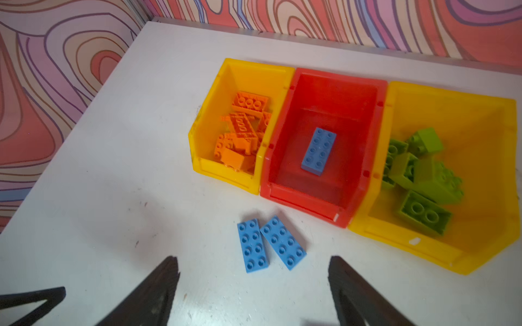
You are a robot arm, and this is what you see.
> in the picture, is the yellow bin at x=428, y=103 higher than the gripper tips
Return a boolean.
True.
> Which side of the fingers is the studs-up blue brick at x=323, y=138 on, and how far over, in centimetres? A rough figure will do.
Right: 11 centimetres.
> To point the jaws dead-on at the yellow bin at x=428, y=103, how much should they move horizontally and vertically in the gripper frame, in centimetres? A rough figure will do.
Right: 22 centimetres / up: 5 centimetres.
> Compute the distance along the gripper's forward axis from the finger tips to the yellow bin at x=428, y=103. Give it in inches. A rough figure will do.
7 inches.
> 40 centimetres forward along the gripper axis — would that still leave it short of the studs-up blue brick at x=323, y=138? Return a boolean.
False
